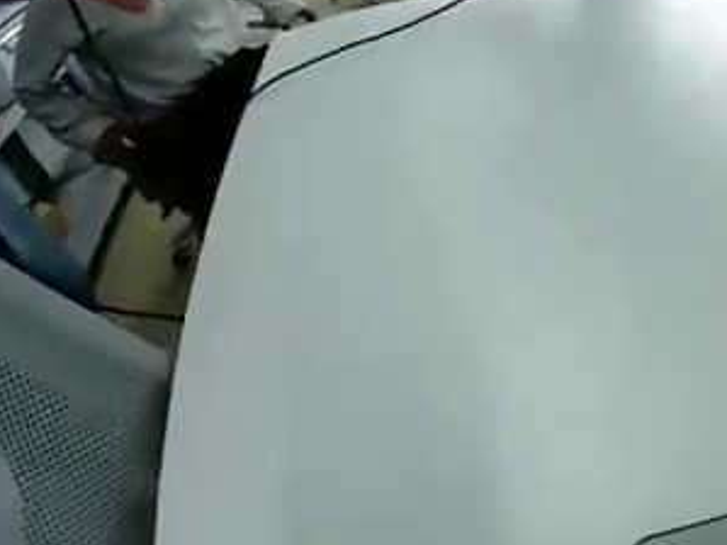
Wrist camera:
Tell me the distance from the camera to the surface at column 570, row 161. Use m. Answer: 0.30
I'd like the distance from the camera to the surface at column 368, row 456. Use m. Answer: 0.20
Can you estimate how far the surface at column 699, row 127 is from the surface at column 570, row 161, in m? Answer: 0.11
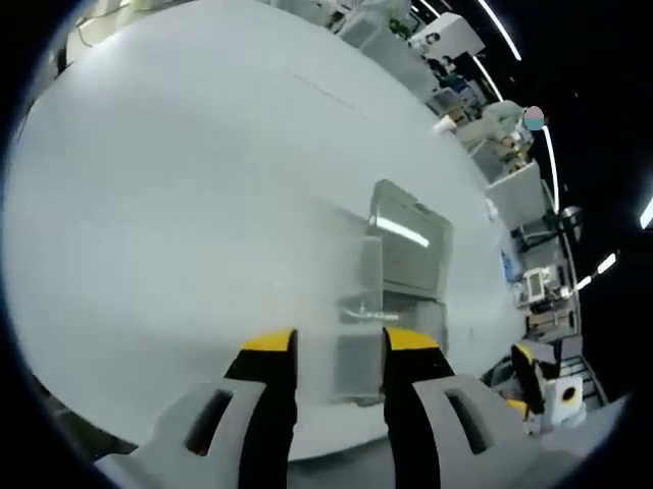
Tell me the distance from the camera to the box at column 393, row 275. Use m. Answer: 0.24
I'd like the distance from the camera to the surface at column 270, row 290. Use m. Answer: 0.19
Can you estimate how far the surface at column 231, row 265 is from the box at column 393, row 275, in m? Answer: 0.17
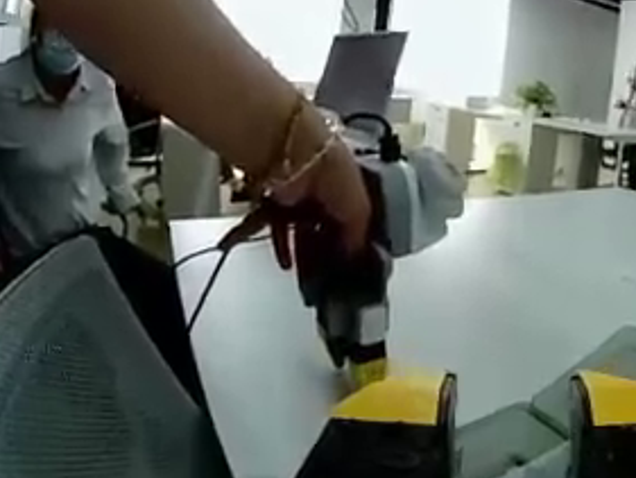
Tell me the distance from the camera to the surface at column 401, row 12. Use m. Answer: 4.51
I'd like the distance from the camera to the surface at column 241, row 429. Use m. Answer: 0.35
Can you estimate how far the surface at column 501, row 257 is from the surface at column 145, row 171, in m? Answer: 3.82
